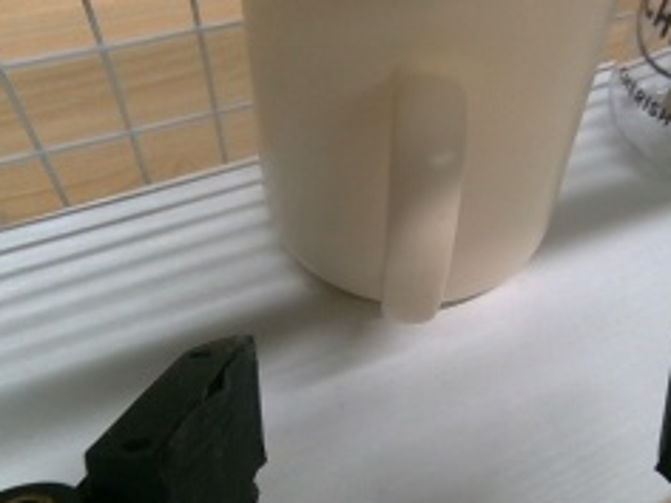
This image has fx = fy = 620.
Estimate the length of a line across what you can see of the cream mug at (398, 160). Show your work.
True size ≈ 7.3 cm
Endpoints: (262, 160), (564, 160)
Size in the image = 564 − 262 = 302 px
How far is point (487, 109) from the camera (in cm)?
11.9
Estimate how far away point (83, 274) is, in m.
0.174
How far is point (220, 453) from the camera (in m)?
0.083
